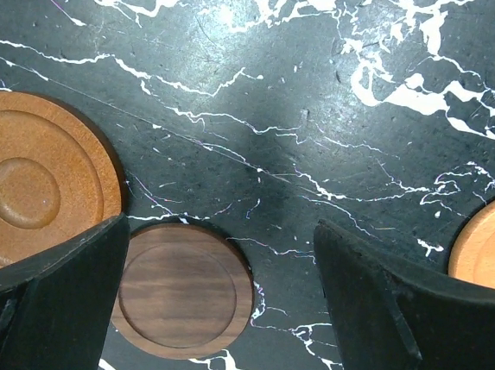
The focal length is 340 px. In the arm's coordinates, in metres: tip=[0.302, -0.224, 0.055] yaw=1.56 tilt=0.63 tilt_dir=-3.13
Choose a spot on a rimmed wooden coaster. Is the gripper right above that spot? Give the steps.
Rimmed wooden coaster: pixel (184, 302)
Where the gripper would land: (222, 200)
Error right in the picture ≈ -0.022 m
Error up in the picture ≈ -0.061 m
Picture right, in the arm's axes = (cos(yaw), sin(yaw)) = (cos(1.56), sin(1.56)) = (0.011, 1.000)
Picture up, in the arm's axes = (-sin(yaw), cos(yaw)) = (-1.000, 0.011)
Move = error right * picture right + error up * picture up = -0.022 * (0.011, 1.000) + (-0.061) * (-1.000, 0.011) = (0.061, -0.023) m
New position = tip + move = (0.302, -0.224) + (0.061, -0.023) = (0.363, -0.247) m
Length of the move = sqrt(0.061^2 + (-0.023)^2) = 0.065 m
Lined up (within 0.02 m)? 0.065 >= 0.02, so no
